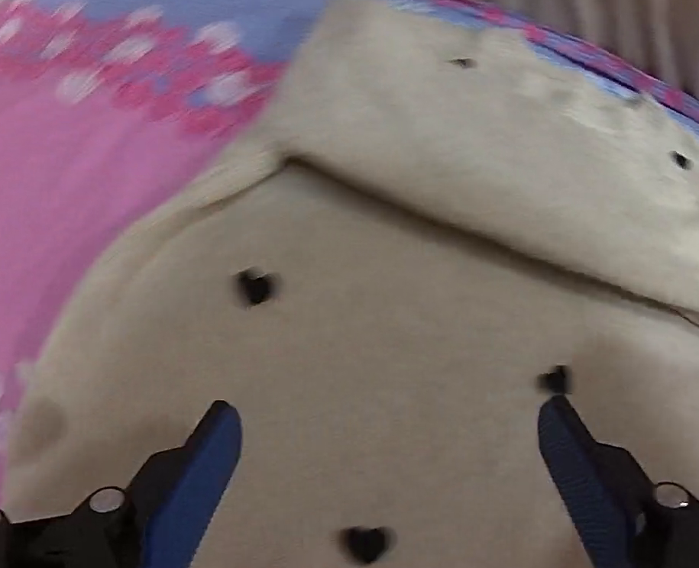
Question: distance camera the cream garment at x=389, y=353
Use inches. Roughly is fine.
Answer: Approximately 9 in.

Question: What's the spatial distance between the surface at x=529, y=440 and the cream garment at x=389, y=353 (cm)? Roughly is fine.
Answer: Approximately 9 cm.

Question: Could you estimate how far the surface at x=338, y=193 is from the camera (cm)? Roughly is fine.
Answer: Approximately 28 cm.

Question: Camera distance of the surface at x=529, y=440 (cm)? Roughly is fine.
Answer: Approximately 22 cm.

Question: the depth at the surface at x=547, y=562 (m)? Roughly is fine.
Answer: Approximately 0.18 m.

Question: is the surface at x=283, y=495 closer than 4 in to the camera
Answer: No.

